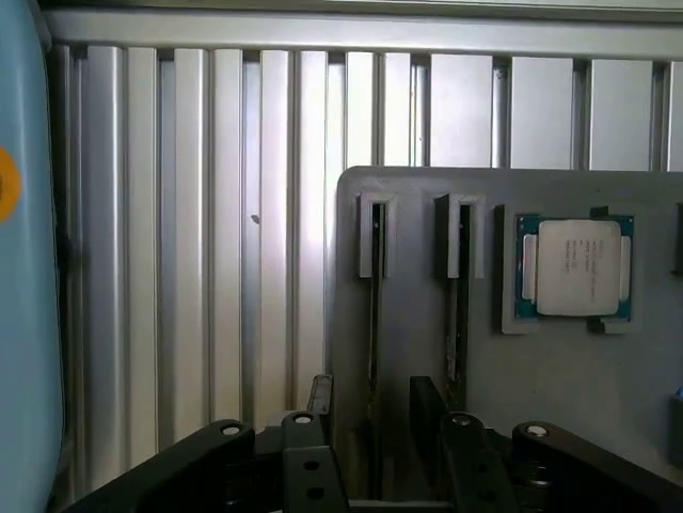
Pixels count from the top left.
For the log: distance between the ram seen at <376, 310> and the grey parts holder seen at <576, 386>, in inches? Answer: 4.1
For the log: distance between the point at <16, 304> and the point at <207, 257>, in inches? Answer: 3.0
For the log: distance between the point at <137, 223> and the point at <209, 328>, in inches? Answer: 2.4
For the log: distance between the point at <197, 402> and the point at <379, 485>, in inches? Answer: 3.7
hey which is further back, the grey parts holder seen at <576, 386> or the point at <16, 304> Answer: grey parts holder seen at <576, 386>
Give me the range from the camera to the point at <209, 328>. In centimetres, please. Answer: 20.3
